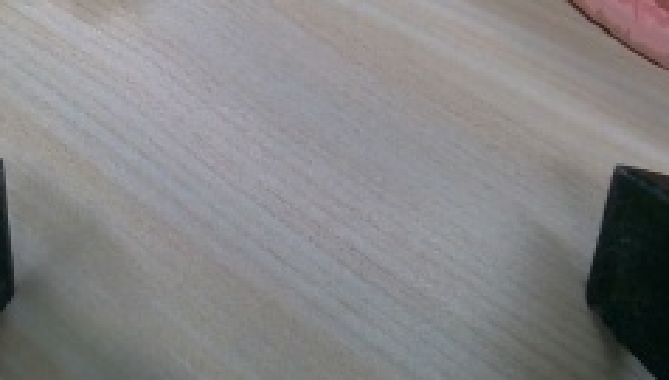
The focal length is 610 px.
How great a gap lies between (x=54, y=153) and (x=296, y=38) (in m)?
0.051

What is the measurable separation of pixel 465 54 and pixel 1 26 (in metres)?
0.092

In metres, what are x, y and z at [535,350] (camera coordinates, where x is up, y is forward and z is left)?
(-0.024, 0.103, -0.030)

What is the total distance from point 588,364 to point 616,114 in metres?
0.047

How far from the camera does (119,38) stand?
11.4 cm

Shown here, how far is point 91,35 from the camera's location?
113 millimetres

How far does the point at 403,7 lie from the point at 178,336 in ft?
0.255

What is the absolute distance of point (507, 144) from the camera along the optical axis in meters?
0.116

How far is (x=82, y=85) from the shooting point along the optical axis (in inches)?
4.27

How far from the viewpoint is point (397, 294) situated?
103mm

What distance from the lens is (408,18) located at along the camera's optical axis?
0.125 metres

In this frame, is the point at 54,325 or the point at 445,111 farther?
the point at 445,111

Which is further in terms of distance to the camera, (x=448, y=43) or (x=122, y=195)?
(x=448, y=43)

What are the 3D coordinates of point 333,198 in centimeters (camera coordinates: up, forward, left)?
(-0.1, 10.8, 0.1)

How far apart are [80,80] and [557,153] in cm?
8.9

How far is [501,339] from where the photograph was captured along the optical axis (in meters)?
0.103

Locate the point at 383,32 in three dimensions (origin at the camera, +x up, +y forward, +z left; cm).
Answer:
(3.1, 12.2, -0.9)

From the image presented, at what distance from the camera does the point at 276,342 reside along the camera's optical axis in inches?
3.82

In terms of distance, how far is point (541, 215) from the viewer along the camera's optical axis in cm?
11.2

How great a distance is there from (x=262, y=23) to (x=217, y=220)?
0.138 ft

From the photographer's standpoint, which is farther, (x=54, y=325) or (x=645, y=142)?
(x=645, y=142)
